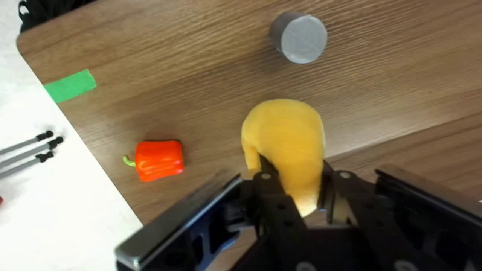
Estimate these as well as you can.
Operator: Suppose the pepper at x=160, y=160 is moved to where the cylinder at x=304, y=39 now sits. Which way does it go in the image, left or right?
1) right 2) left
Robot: 1
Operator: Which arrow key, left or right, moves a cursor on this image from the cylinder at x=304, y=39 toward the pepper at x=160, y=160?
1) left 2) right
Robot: 1
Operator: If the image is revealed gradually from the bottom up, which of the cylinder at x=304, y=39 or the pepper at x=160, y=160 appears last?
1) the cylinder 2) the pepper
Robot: 1
